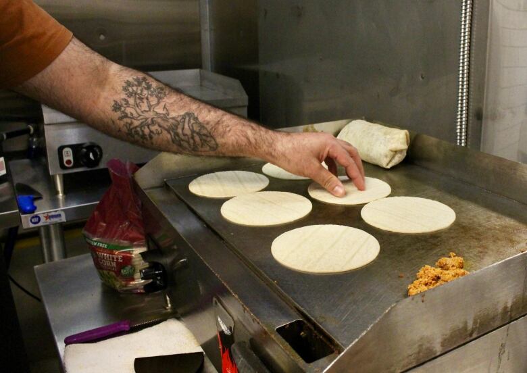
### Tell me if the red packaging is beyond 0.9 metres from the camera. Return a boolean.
true

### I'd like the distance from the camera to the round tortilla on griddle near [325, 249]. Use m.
1.14 metres

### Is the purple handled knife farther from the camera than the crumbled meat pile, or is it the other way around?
the purple handled knife

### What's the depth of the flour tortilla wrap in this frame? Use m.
1.45 metres

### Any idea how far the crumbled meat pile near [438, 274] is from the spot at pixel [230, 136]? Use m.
0.47 metres

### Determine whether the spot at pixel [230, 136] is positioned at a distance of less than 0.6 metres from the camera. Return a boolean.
false

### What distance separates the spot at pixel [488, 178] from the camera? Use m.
1.30 metres

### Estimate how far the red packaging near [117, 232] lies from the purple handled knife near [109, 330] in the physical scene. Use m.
0.19 metres

